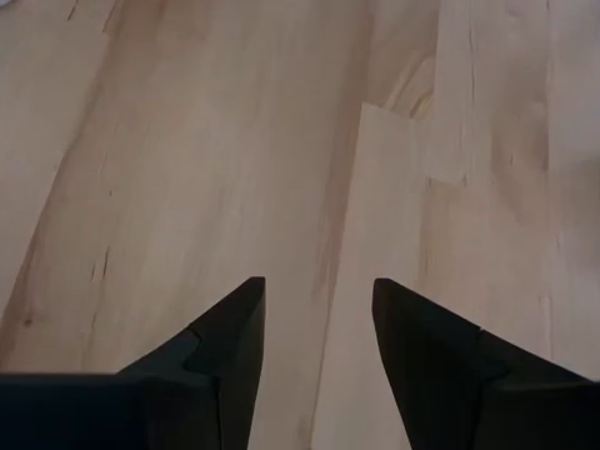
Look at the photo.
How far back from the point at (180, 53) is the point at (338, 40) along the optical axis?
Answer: 34 millimeters
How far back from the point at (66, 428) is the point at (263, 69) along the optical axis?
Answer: 189 millimeters
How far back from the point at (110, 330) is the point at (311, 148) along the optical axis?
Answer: 52 millimeters
